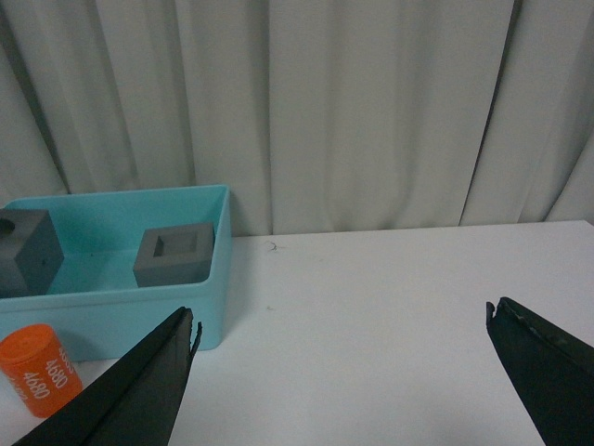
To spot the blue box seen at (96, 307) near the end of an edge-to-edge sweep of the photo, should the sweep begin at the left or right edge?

right

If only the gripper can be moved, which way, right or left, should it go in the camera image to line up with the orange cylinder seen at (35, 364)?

left

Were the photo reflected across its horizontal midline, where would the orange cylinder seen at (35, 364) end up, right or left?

left

